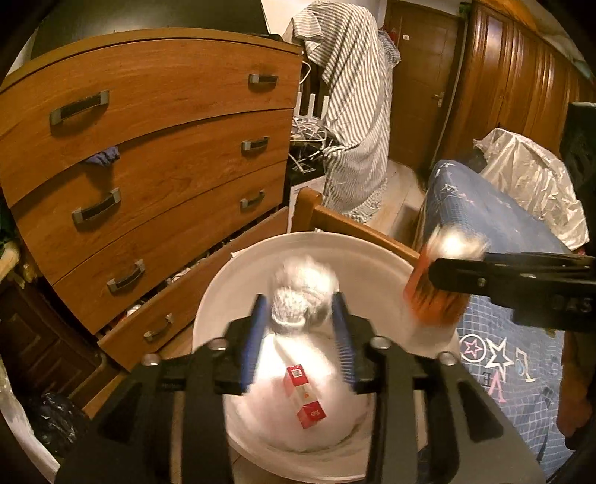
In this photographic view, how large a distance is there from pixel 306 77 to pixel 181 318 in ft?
4.236

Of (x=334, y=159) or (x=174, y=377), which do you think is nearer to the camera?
(x=174, y=377)

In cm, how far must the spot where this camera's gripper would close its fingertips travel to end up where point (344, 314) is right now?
3.6

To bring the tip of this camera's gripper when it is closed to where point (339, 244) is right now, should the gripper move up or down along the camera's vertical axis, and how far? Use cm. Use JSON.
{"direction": "up", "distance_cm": 3.9}

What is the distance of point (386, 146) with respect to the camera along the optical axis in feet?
4.598

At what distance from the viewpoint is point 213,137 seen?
0.443 meters

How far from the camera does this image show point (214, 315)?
185mm

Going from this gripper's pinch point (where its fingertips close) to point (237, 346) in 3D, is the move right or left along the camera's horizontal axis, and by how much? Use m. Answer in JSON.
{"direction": "left", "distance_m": 0.024}

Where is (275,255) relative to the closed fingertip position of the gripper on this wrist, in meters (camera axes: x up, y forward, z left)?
(0.026, 0.116, 0.027)

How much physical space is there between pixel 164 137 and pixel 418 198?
1883 mm

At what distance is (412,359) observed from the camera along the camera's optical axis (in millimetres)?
71

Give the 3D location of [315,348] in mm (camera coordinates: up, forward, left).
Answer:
(-138, 295, -21)

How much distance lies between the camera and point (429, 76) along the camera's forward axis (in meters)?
1.592

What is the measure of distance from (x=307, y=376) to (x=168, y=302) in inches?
17.54

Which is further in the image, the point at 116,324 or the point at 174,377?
the point at 116,324

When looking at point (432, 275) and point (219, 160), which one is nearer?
point (432, 275)

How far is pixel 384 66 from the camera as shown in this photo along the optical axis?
3.907 feet

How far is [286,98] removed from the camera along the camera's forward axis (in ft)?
1.832

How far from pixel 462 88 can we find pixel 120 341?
8.379 ft

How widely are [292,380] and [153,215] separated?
41.0 cm

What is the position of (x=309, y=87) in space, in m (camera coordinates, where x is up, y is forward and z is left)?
(0.883, 1.035, -0.052)

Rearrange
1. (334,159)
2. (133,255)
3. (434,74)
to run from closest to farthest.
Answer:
(133,255) < (334,159) < (434,74)

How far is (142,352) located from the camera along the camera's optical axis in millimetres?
486

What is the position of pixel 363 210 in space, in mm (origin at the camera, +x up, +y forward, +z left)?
(226, 1318, -377)

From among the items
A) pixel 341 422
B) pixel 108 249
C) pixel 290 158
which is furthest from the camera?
pixel 290 158

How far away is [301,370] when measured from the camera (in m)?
0.259

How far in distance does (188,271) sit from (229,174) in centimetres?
28.0
